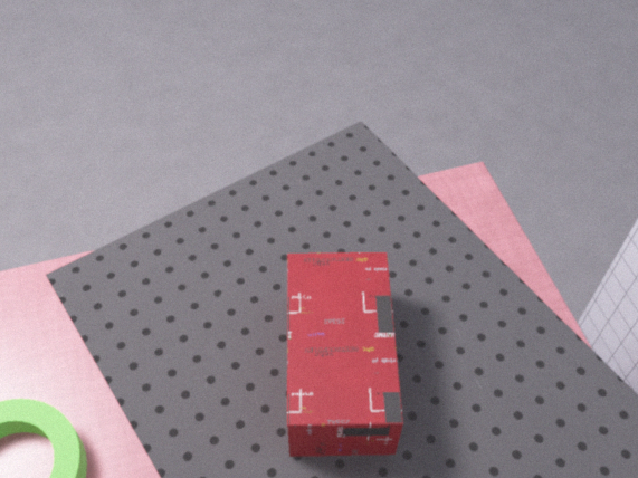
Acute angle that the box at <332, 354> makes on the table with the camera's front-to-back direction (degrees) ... 2
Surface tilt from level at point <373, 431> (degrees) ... 90
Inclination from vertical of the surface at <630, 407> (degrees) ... 90
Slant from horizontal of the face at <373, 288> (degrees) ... 0
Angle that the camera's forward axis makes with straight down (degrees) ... 37
